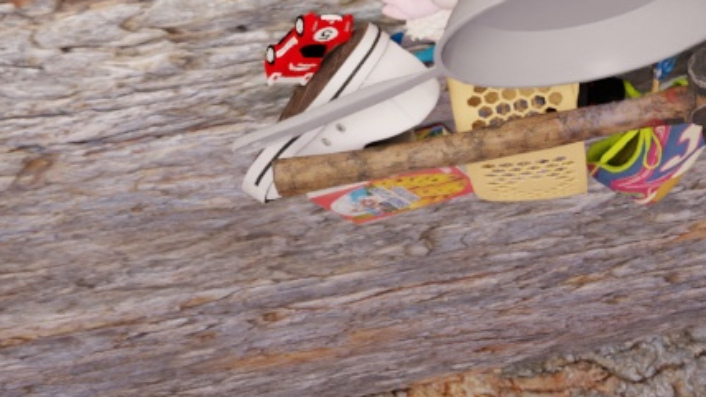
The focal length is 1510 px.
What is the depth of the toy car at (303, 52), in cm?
112.4
